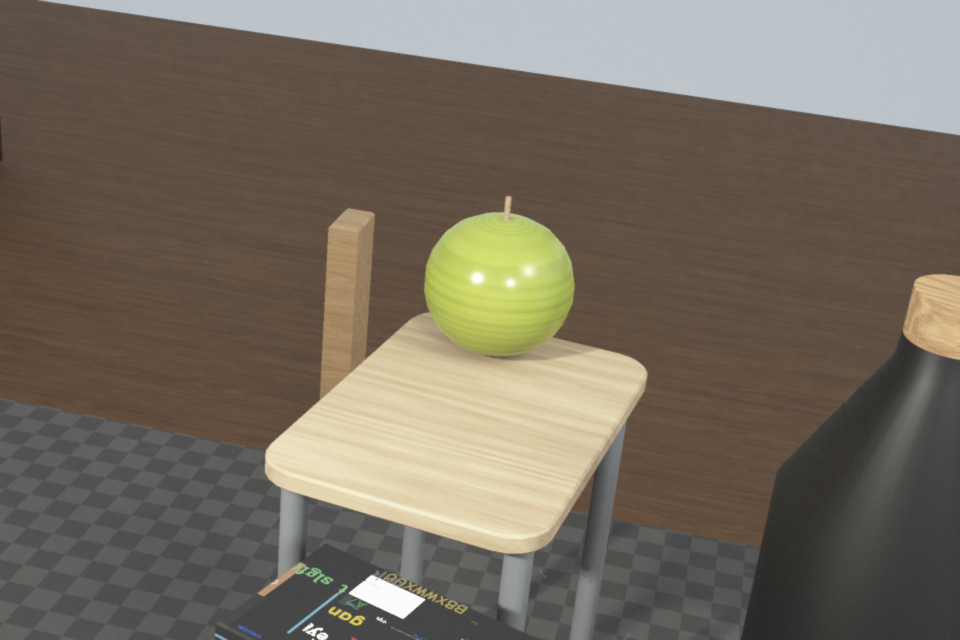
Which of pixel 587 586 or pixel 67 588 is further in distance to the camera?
pixel 67 588

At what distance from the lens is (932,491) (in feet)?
1.354

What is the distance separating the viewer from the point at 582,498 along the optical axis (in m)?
2.169

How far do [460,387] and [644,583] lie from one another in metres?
0.292

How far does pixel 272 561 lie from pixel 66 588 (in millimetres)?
115

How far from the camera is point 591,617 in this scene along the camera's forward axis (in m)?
0.638

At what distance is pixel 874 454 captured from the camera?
42.2 centimetres

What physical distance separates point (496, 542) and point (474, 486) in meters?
0.031

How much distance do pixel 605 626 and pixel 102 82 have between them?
3651 millimetres

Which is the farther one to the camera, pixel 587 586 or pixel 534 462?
pixel 587 586

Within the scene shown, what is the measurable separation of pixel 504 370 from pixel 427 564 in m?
0.254

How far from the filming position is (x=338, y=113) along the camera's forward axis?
158.30 inches

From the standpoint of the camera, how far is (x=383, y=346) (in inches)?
23.16

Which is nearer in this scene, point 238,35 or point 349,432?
point 349,432

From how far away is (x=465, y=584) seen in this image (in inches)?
30.79

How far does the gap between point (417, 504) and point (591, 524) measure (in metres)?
0.163

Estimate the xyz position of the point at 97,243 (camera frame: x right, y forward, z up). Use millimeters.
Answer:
(-833, 2940, 167)

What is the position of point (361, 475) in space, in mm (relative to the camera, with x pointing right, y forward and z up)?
(-43, 489, -56)

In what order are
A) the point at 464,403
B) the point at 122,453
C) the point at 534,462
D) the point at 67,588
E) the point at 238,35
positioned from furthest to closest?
1. the point at 238,35
2. the point at 122,453
3. the point at 67,588
4. the point at 464,403
5. the point at 534,462

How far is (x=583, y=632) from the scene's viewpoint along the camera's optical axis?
0.641m

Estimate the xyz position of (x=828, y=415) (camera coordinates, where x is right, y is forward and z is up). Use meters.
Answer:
(0.650, 2.518, -0.178)

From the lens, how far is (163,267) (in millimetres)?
2855

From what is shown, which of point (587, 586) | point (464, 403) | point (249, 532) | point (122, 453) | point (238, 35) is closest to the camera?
point (464, 403)
